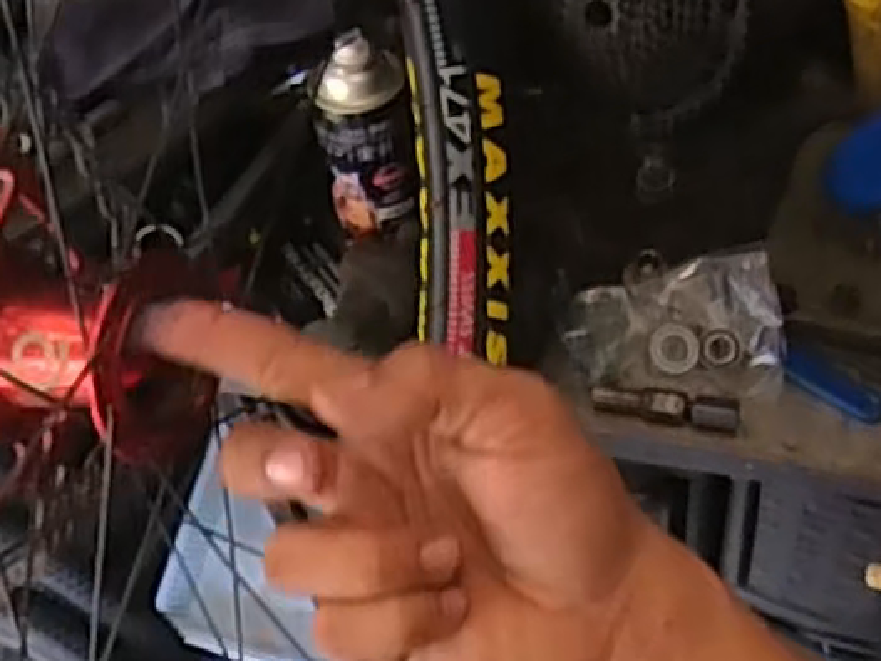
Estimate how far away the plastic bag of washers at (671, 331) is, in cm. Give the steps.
Edge pixels: (564, 324), (784, 324)
True size ≈ 14.6 cm
Apparent size = 784 - 564 = 220 px
Focal length ≈ 1140 px
Depth = focal length * true size / apparent size = 1140 * 14.6 / 220 = 75.7 cm
